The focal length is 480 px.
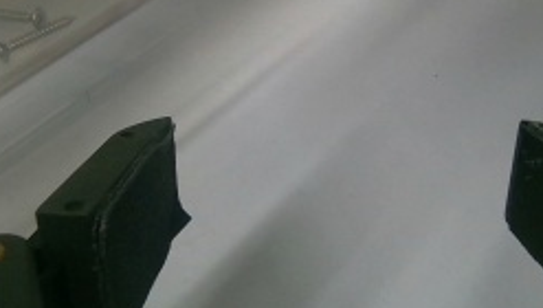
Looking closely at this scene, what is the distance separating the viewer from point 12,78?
0.171 meters

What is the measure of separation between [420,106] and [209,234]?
3.56 inches

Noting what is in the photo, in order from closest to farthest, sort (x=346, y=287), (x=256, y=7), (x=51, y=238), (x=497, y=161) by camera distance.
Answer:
(x=51, y=238), (x=346, y=287), (x=497, y=161), (x=256, y=7)

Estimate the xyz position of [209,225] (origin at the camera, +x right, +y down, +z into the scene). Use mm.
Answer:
(-19, 22, 149)

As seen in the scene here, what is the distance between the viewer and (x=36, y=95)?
0.552 feet

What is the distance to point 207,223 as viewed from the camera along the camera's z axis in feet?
0.490

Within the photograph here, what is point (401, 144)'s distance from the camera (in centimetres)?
16.7

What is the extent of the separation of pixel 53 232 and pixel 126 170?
15 mm

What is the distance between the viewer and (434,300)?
0.142 metres

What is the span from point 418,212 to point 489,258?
0.026m

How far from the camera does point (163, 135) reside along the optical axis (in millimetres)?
94

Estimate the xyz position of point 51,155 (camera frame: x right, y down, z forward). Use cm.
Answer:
(-7.1, 0.0, 15.8)

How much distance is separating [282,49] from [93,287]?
5.24 inches

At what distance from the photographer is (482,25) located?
198mm

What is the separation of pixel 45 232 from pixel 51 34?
0.134 m

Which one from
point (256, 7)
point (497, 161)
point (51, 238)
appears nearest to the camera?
point (51, 238)

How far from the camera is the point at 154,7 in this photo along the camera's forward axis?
7.51 inches

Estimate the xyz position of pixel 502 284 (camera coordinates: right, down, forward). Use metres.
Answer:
(0.072, 0.041, 0.145)

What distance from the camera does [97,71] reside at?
0.573 ft

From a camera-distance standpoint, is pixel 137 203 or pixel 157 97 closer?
pixel 137 203

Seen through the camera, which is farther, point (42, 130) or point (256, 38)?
point (256, 38)

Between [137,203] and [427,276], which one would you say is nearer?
[137,203]

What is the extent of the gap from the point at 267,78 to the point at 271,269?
72mm
